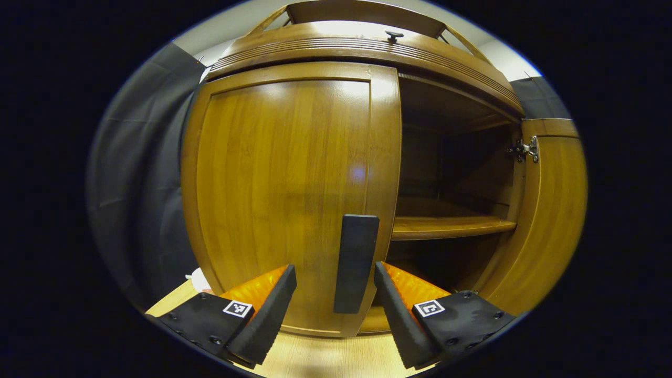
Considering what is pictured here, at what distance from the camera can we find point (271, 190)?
0.165 meters

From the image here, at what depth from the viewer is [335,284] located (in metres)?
0.179

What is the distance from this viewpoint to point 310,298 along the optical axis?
18.3 centimetres

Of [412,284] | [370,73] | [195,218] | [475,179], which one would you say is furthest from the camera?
[475,179]

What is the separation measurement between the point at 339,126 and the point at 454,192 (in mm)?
446

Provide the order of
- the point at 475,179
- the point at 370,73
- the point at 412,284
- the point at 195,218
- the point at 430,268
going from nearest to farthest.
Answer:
the point at 412,284 < the point at 370,73 < the point at 195,218 < the point at 475,179 < the point at 430,268

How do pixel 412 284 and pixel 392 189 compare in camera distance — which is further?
pixel 392 189

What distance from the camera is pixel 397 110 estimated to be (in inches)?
5.84

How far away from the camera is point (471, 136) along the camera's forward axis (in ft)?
1.068

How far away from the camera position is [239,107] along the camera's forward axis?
15.0 centimetres

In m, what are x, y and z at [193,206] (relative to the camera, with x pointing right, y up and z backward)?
(-0.194, -0.025, -0.167)

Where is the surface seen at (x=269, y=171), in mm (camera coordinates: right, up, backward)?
(-69, 22, -162)

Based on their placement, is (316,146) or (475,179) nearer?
(316,146)

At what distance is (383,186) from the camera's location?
0.159 meters

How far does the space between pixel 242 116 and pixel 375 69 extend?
165 millimetres

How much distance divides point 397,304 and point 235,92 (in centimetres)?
27.8

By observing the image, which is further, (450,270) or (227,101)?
(450,270)

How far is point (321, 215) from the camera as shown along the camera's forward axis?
0.169 meters

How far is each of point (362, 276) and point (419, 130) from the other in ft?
1.748

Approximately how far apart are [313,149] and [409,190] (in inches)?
17.53

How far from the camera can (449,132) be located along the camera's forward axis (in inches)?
16.22

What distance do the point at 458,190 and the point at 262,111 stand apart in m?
0.509

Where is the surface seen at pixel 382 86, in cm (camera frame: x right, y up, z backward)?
(5.1, 12.8, -14.5)
